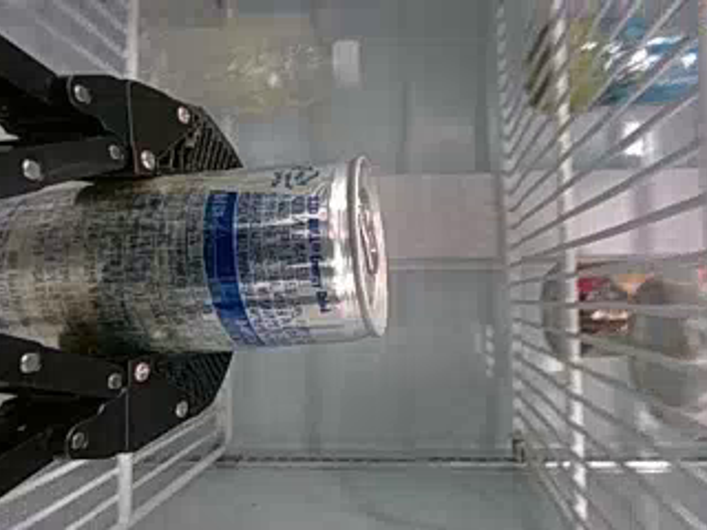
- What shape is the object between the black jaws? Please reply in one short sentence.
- It is a cylinder.
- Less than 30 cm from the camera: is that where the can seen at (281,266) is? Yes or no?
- Yes.
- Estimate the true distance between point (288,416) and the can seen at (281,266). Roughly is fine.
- It's about 40 cm.
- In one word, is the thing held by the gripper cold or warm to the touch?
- Unknown
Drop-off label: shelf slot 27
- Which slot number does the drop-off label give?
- Slot 27
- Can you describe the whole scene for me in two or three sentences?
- A black gripper holds a silver can with a blue band and lots of small printed text. Around it are white wire racks and pale, smooth surfaces. Some blurry items can be seen behind the wires on the right.
